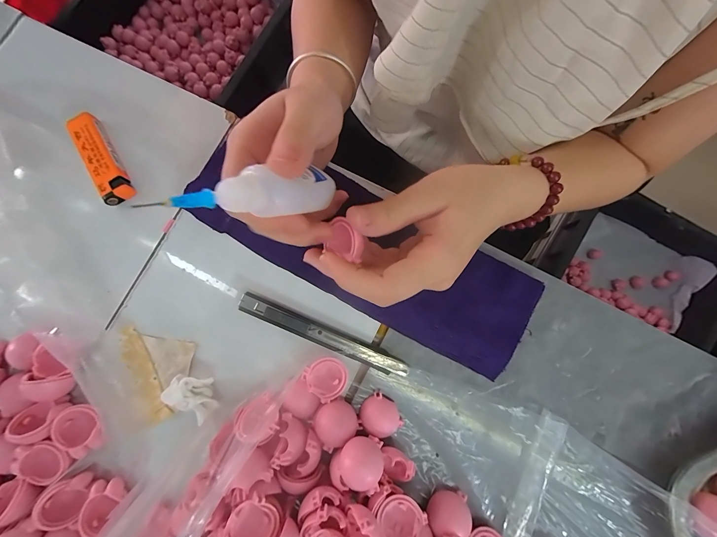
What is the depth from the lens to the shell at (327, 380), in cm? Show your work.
Opposite edges: (308, 389), (346, 367)
Physical size across the view ≈ 3.1 cm
Size in the image = √((346 − 308)² + (389 − 367)²) = 44 px
Focal length ≈ 300 px
Distance from the camera = focal length × physical size ÷ size in the image = 300 × 3.1 ÷ 44 = 21.1 cm
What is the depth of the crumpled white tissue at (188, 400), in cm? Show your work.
Opposite edges: (174, 377), (215, 409)
Physical size across the view ≈ 3.7 cm
Size in the image = √((215 − 174)² + (409 − 377)²) = 52 px
Distance from the camera = focal length × physical size ÷ size in the image = 300 × 3.7 ÷ 52 = 21.3 cm
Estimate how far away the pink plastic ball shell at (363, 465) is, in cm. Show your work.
Opposite edges: (361, 436), (361, 492)
Physical size across the view ≈ 3.7 cm
Size in the image = 492 − 436 = 56 px
Distance from the camera = focal length × physical size ÷ size in the image = 300 × 3.7 ÷ 56 = 19.8 cm
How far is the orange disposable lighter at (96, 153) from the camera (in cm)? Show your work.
Opposite edges: (77, 114), (122, 202)
Physical size across the view ≈ 8.1 cm
Size in the image = √((122 − 77)² + (202 − 114)²) = 99 px
Distance from the camera = focal length × physical size ÷ size in the image = 300 × 8.1 ÷ 99 = 24.5 cm
